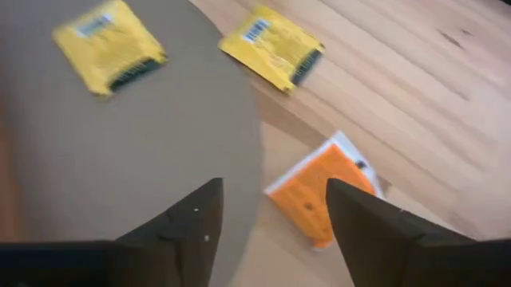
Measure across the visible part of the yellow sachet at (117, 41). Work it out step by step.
Real size ~ 6.4 cm
Endpoints: (74, 67), (143, 26)
Apparent size = sqrt((143 - 74)**2 + (67 - 26)**2) = 80 px
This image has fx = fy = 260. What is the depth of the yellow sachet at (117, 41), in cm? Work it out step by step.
Depth = focal length * real size / apparent size = 260 * 6.4 / 80 = 20.8 cm
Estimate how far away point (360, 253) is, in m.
0.08
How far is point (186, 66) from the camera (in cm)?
21.9
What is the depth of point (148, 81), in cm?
21.2
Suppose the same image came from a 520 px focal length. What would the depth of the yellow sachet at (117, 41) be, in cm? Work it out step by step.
Depth = focal length * real size / apparent size = 520 * 6.4 / 80 = 41.6 cm
